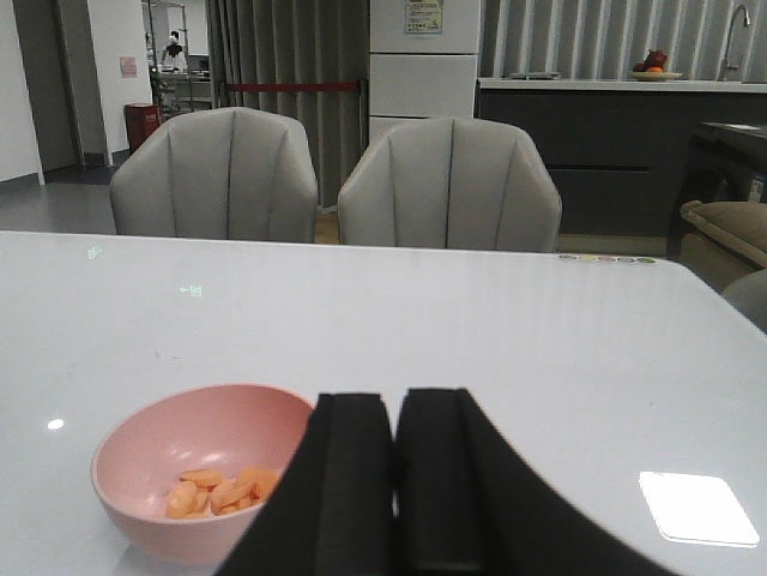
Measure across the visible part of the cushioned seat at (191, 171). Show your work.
Physical size: about 44.1 cm
Edge pixels: (119, 168), (315, 177)
Size in pixels = sqrt((315 - 119)^2 + (177 - 168)^2) = 196 px
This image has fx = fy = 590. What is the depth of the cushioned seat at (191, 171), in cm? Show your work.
Distance = focal length * physical size / size in pixels = 590 * 44.1 / 196 = 132.8 cm
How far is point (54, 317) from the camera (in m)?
0.66
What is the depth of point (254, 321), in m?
0.66
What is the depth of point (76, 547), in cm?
35.2
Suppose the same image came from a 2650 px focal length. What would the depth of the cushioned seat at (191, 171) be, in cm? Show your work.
Distance = focal length * physical size / size in pixels = 2650 * 44.1 / 196 = 596.2 cm
